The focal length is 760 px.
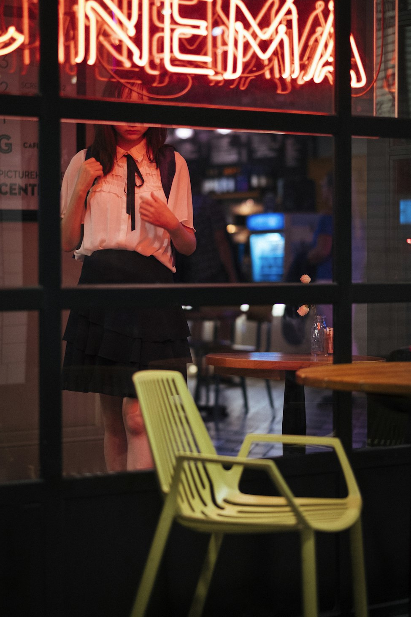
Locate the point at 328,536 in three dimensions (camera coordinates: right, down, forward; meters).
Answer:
(0.38, 0.71, 2.37)

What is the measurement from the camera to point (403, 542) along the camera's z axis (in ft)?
8.15

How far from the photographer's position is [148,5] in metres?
2.26

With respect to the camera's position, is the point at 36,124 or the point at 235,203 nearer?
the point at 36,124

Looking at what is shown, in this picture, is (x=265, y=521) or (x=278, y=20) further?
(x=278, y=20)

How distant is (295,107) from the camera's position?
2.37 m

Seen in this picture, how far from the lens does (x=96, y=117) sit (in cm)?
210

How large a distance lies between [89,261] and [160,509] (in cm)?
93

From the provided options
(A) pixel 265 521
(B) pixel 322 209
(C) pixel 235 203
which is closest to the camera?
(A) pixel 265 521

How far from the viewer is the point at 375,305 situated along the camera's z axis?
2.59 metres

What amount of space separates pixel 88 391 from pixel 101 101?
1.16 m

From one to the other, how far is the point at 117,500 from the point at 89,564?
0.19m

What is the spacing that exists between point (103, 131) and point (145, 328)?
0.71 m

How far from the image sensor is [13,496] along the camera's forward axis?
6.61 feet

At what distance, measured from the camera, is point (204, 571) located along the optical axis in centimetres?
192

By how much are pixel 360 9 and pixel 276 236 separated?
5617 millimetres

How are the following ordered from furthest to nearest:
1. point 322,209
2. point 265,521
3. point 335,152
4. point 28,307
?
point 322,209 → point 335,152 → point 28,307 → point 265,521

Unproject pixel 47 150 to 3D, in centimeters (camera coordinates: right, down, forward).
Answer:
(-43, -43, 204)

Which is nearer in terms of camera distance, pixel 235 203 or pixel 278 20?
pixel 278 20

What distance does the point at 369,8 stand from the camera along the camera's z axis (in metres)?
2.51

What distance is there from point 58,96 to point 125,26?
0.36 m

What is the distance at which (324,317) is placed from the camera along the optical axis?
273 centimetres

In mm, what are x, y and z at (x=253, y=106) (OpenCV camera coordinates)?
(148, -617, 2304)
